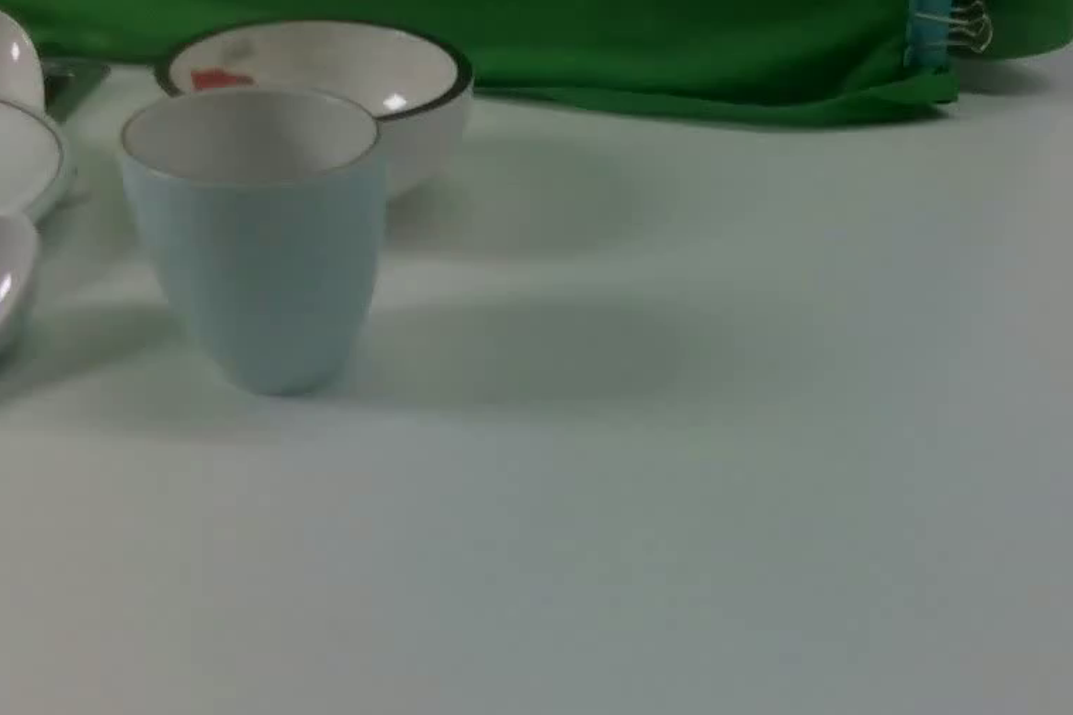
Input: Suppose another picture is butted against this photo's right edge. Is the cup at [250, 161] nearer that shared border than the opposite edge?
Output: no
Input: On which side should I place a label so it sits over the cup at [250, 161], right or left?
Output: left
